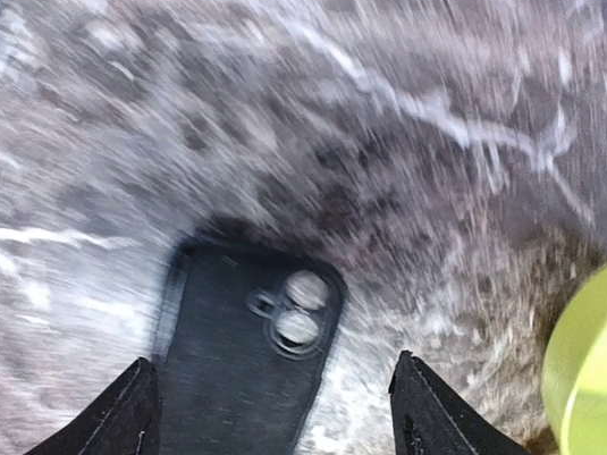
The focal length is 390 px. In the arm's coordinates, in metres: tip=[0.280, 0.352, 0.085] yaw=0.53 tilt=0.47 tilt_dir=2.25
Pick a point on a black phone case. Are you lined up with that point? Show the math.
Black phone case: pixel (238, 386)
Going straight down, the gripper lands at: (289, 307)
Error right in the picture ≈ -0.023 m
Error up in the picture ≈ -0.040 m
Picture right, in the arm's axes = (cos(yaw), sin(yaw)) = (cos(0.53), sin(0.53)) = (0.863, 0.506)
Picture up, in the arm's axes = (-sin(yaw), cos(yaw)) = (-0.506, 0.863)
Move = error right · picture right + error up · picture up = -0.023 · (0.863, 0.506) + (-0.040) · (-0.506, 0.863) = (0.000, -0.046) m
Goal = tip + move = (0.280, 0.352) + (0.000, -0.046) = (0.280, 0.306) m
Length of the move = √(0.000² + (-0.046)²) = 0.046 m
Lined up (within 0.02 m)? 0.046 ≥ 0.02, so no
